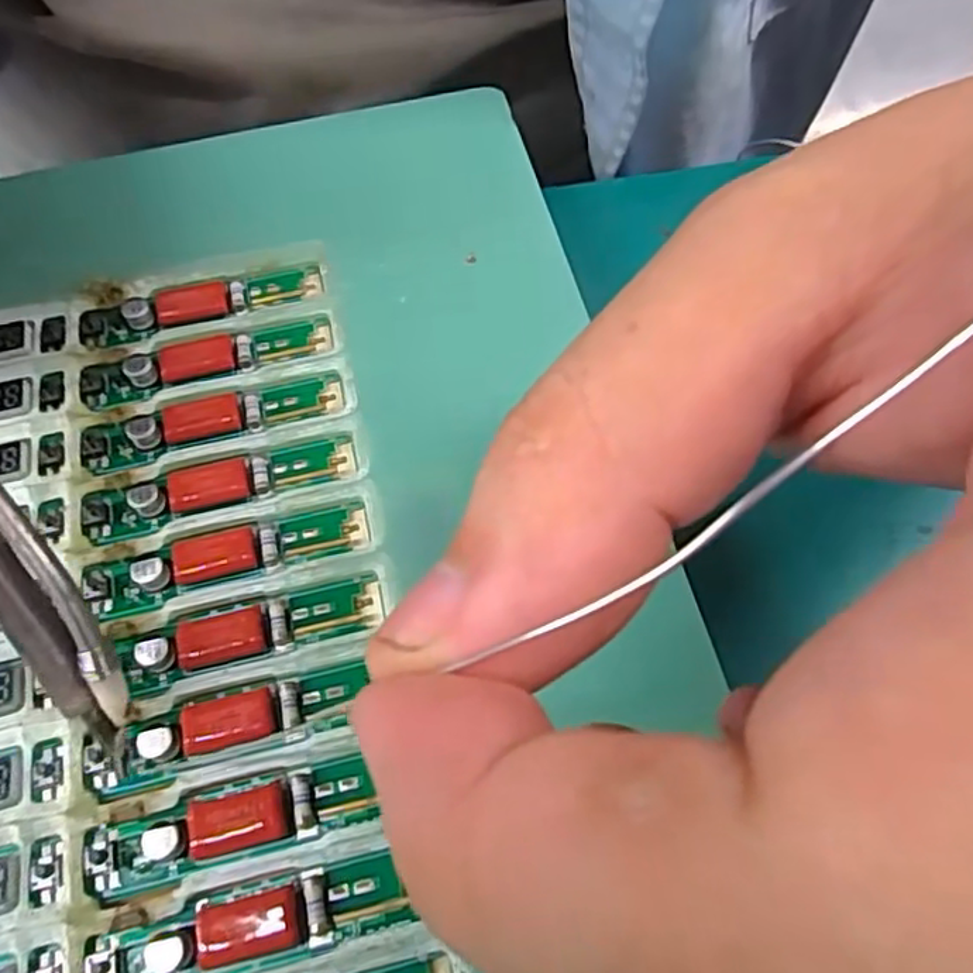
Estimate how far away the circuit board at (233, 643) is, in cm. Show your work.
Edges: (121, 668), (382, 588)
Physical size ≈ 5.3 cm
Apparent size = √((382 - 121)² + (668 - 588)²) = 273 px
Focal length ≈ 810 px
Distance = focal length × physical size / apparent size = 810 × 5.3 / 273 = 15.7 cm
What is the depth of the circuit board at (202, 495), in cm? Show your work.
Edges: (80, 524), (354, 447)
Physical size ≈ 6.0 cm
Apparent size = √((354 - 80)² + (524 - 447)²) = 285 px
Distance = focal length × physical size / apparent size = 810 × 6.0 / 285 = 17.1 cm
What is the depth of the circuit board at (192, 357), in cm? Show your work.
Edges: (79, 391), (332, 325)
Physical size ≈ 6.0 cm
Apparent size = √((332 - 79)² + (391 - 325)²) = 261 px
Distance = focal length × physical size / apparent size = 810 × 6.0 / 261 = 18.6 cm
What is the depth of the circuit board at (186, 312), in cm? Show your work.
Edges: (77, 332), (322, 270)
Physical size ≈ 6.0 cm
Apparent size = √((322 - 77)² + (332 - 270)²) = 253 px
Distance = focal length × physical size / apparent size = 810 × 6.0 / 253 = 19.2 cm
